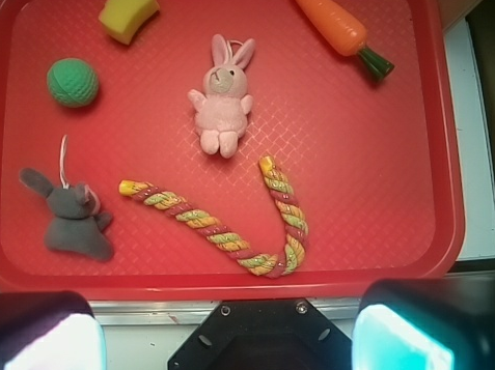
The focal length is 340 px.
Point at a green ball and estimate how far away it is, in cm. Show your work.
Location: (74, 82)
Endpoints: (47, 82), (99, 82)
Size in pixels = 99 - 47 = 52 px
True size ≈ 4.2 cm
Distance = focal length * true size / size in pixels = 340 * 4.2 / 52 = 27.5 cm
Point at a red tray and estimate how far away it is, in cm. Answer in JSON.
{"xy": [391, 142], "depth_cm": 29.6}
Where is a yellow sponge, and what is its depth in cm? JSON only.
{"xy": [129, 7], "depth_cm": 29.3}
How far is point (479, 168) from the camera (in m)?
0.296
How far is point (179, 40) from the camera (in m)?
0.309
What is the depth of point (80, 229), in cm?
26.7
